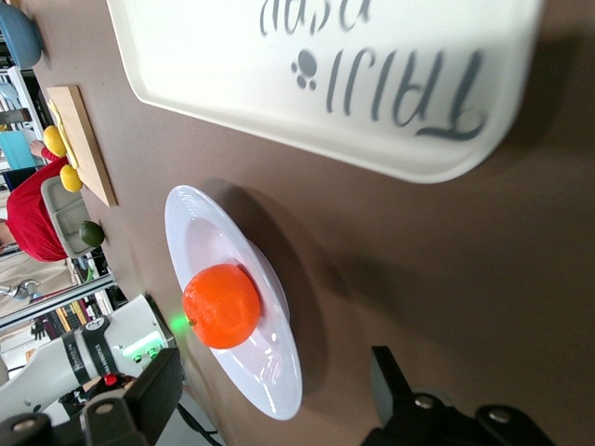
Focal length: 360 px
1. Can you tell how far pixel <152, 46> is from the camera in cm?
approx. 32.5 centimeters
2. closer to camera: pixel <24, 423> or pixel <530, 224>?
pixel <24, 423>
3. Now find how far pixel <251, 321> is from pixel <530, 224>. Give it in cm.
approx. 23.7 centimeters
